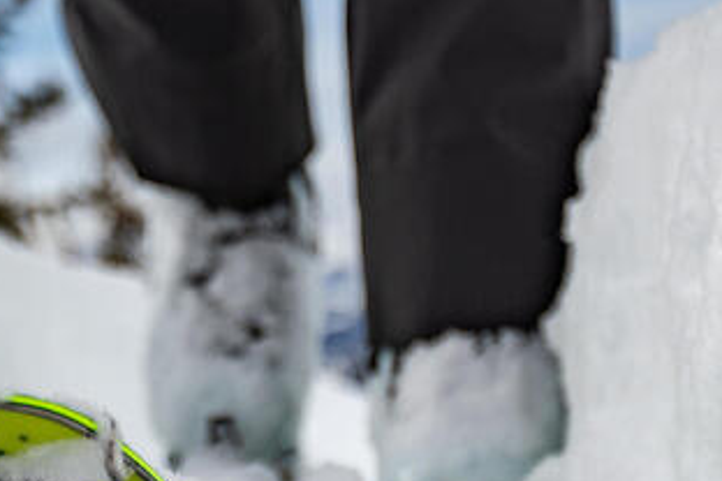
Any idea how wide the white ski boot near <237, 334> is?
0.11 metres
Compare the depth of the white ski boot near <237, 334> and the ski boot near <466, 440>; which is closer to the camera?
the ski boot
